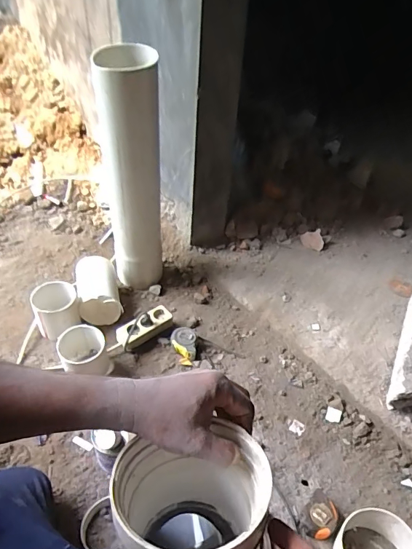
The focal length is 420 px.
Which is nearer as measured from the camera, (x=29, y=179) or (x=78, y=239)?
(x=78, y=239)

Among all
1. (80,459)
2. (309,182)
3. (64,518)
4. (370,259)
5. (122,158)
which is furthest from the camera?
(309,182)

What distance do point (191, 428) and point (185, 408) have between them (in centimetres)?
1.8

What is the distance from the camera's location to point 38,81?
1943 mm

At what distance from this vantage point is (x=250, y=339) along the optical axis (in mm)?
1225

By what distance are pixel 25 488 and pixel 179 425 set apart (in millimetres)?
490

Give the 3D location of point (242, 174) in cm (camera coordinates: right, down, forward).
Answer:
(12.3, -33.3, 145.9)

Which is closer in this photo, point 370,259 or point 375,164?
point 370,259

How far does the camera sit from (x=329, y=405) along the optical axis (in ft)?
3.387

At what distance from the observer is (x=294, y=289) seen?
131.0 centimetres

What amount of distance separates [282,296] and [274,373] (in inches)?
10.08

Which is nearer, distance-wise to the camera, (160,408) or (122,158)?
(160,408)

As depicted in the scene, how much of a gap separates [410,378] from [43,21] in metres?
1.900

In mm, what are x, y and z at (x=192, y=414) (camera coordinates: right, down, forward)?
(-11, 122, 356)

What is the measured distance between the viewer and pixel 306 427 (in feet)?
3.279

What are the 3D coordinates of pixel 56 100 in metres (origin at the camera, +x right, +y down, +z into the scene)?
(-0.636, -0.733, 1.888)

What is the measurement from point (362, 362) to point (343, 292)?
0.302 metres

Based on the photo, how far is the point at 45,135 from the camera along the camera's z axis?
1864mm

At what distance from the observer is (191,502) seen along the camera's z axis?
1.470 feet

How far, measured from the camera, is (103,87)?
98.4 cm

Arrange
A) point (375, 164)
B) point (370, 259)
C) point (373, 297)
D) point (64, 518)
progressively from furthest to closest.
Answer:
point (375, 164), point (370, 259), point (373, 297), point (64, 518)

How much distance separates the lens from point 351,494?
2.844ft

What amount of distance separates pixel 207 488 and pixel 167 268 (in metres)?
1.072
